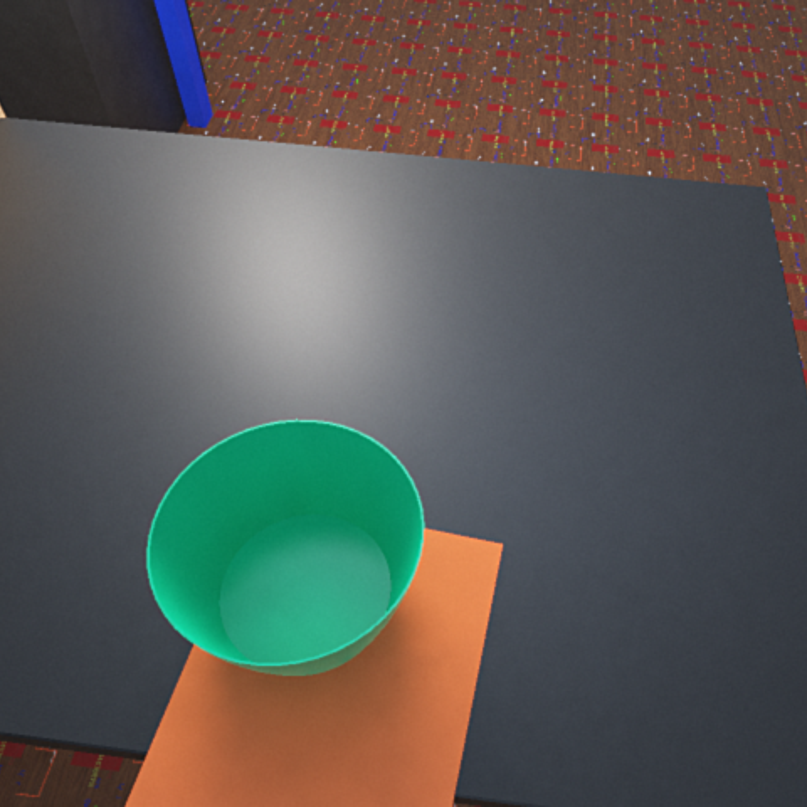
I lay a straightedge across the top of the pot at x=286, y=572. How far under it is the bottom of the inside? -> about 11.5cm
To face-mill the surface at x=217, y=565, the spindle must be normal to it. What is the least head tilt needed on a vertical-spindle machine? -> about 72°
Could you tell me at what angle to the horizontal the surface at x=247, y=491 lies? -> about 74°
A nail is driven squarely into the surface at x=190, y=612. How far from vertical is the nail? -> about 75°
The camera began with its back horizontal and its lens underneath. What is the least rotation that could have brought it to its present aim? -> about 37°
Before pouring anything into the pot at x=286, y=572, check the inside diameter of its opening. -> about 21.9cm
